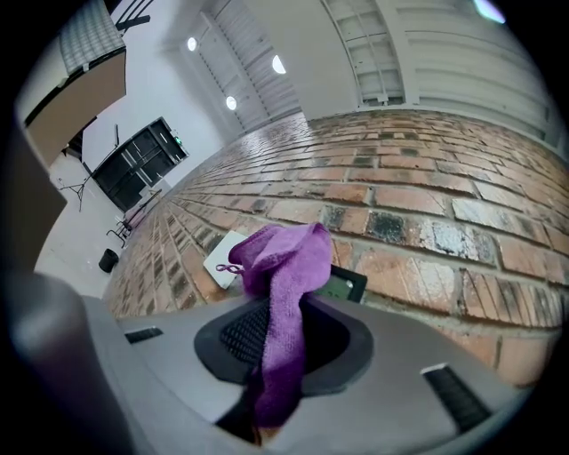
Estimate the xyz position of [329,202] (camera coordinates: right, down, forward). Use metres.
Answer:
(0.076, -0.039, 0.219)

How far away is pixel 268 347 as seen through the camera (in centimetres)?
7.6

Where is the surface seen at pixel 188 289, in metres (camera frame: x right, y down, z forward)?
(-0.189, 0.125, 0.216)

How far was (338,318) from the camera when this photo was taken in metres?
0.06

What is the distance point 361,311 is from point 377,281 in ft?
0.22

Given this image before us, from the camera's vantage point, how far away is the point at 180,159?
4.02 metres

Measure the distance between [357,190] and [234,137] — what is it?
6680mm

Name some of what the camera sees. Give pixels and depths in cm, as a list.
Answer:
- purple cloth [289,267]: 9.6 cm

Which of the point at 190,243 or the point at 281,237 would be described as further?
the point at 190,243

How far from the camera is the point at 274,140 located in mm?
814

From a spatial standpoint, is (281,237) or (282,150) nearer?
(281,237)

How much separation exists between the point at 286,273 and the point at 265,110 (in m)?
5.79

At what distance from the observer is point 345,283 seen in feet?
0.38

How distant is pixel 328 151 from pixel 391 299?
0.39 metres

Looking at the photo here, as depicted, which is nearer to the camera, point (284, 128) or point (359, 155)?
point (359, 155)

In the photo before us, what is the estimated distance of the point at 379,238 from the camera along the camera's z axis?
141mm

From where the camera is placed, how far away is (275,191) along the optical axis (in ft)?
1.05

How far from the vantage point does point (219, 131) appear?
467.2 centimetres
